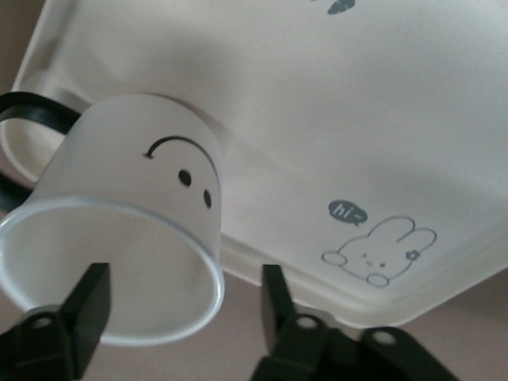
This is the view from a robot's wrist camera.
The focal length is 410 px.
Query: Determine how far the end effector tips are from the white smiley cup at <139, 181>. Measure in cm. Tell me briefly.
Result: 5.2 centimeters away.
